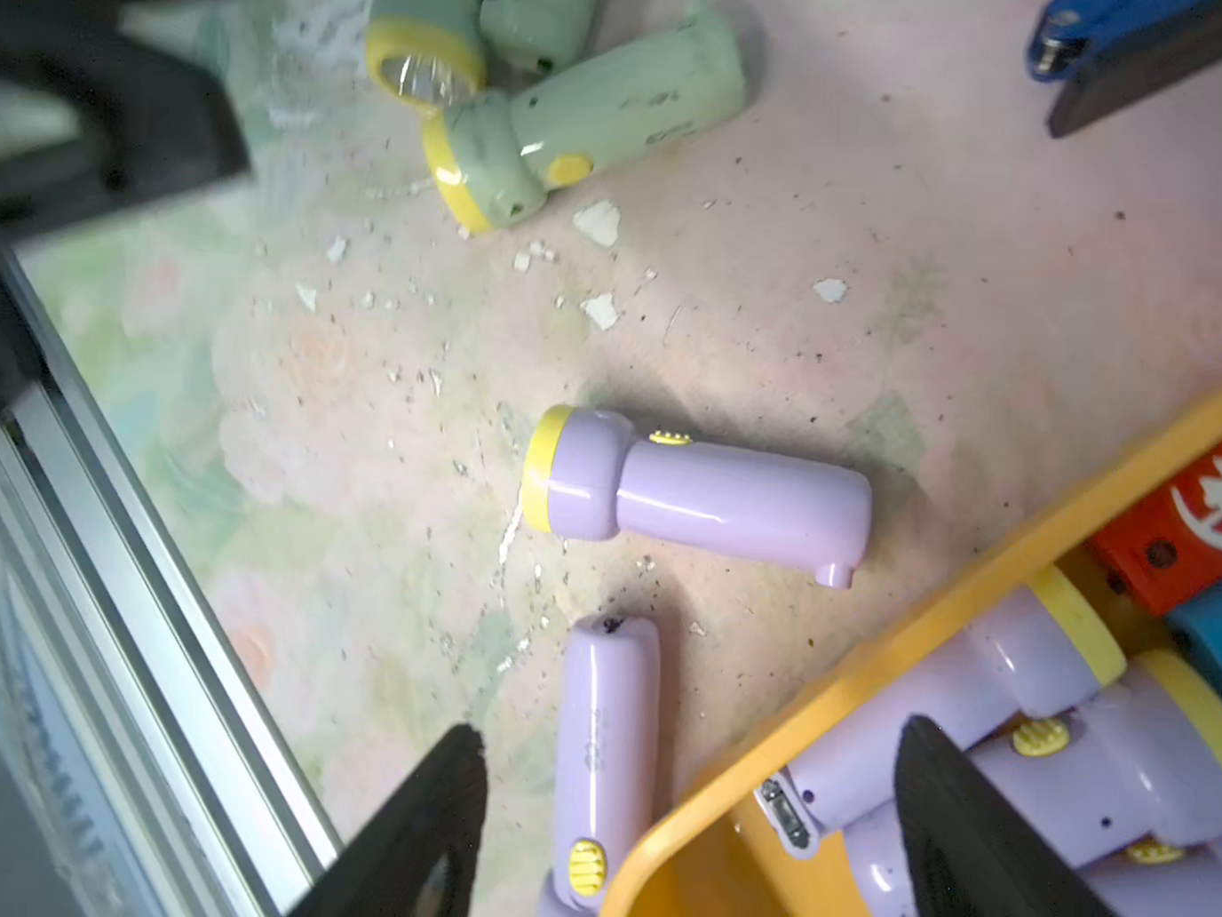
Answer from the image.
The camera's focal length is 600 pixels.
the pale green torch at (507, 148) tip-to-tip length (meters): 0.120
